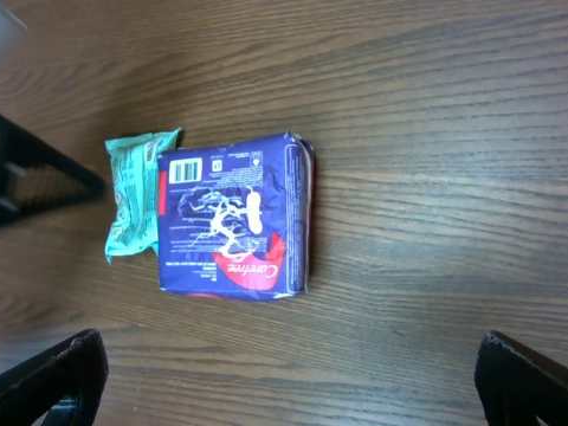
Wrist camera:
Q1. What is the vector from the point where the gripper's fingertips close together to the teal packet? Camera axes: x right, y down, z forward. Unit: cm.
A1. -15.0, -1.1, 27.5

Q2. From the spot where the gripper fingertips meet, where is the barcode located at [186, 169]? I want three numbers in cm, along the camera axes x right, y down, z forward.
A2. -8.3, -6.9, 21.7

